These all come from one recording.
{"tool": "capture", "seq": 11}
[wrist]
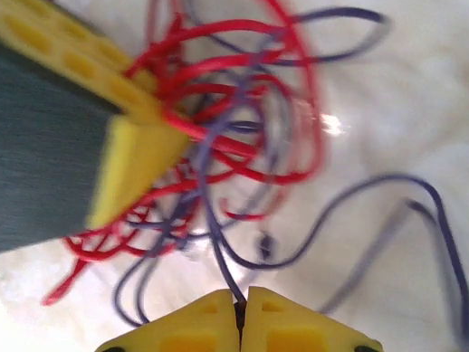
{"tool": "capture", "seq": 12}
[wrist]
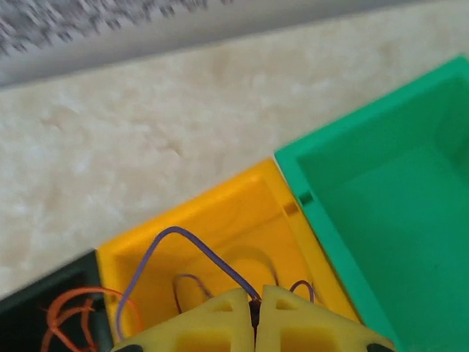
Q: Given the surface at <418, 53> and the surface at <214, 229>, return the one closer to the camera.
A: The surface at <214, 229> is nearer the lens.
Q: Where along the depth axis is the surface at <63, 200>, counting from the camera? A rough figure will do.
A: 0.34 m.
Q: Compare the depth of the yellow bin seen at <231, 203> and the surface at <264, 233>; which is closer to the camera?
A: I'd say the yellow bin seen at <231, 203>.
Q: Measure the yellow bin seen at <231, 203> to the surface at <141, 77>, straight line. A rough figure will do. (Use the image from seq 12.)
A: Just about 0.22 m.
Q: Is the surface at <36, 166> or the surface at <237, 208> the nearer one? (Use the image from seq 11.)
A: Closer: the surface at <36, 166>
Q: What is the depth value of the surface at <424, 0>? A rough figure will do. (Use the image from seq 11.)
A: Roughly 0.10 m from the viewpoint.
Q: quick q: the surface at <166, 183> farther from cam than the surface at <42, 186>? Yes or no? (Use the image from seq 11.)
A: yes
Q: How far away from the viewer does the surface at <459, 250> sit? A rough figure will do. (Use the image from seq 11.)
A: Looks like 0.10 m.
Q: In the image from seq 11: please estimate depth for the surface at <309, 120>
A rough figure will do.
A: The surface at <309, 120> sits about 0.11 m away.
